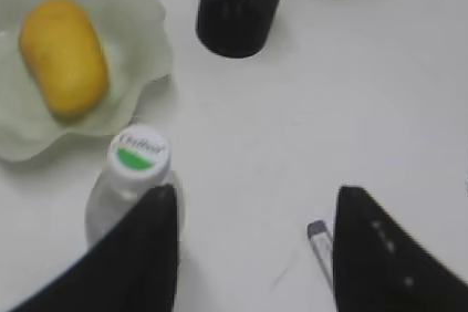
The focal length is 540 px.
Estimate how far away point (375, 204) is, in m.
0.107
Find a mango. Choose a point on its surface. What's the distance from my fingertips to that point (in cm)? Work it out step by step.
Where the fingertips would meet: at (255, 240), depth ≈ 12.0 cm
Mango: at (60, 47), depth ≈ 45.6 cm
Ahead = object depth − fingertip depth = 45.6 − 12.0 = 33.6 cm
Right of the fingertips ≈ -15.6 cm
Down from the fingertips ≈ -6.3 cm
Total distance = √(ahead² + right² + down²) = √(33.6² + (-15.6)² + (-6.3)²) = 37.6 cm
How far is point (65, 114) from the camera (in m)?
0.447
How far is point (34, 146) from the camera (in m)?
0.413
